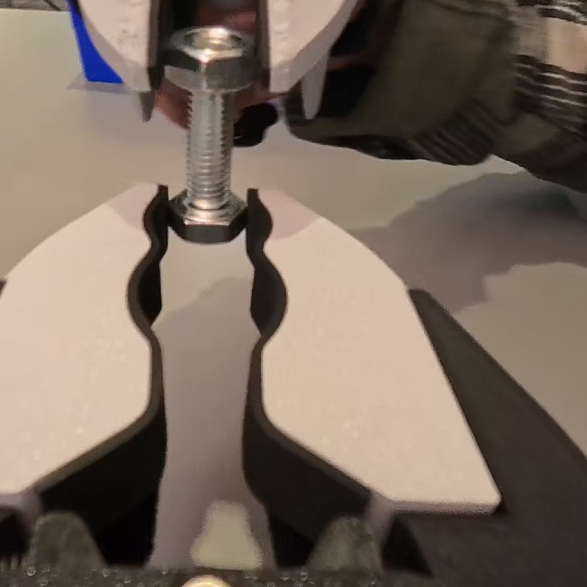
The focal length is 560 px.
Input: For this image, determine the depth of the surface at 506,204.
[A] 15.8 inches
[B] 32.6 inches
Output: A
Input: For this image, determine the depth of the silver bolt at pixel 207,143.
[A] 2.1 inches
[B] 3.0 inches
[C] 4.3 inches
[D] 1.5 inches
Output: C
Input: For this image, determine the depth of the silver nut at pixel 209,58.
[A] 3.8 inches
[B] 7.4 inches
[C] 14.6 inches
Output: A
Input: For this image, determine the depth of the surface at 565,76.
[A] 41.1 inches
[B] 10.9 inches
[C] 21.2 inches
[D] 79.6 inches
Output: B
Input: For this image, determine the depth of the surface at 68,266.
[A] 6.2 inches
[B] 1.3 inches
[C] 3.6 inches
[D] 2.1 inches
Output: C
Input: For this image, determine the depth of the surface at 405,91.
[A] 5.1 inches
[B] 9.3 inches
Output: B
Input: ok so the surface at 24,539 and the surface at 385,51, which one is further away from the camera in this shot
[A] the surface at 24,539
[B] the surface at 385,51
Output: B
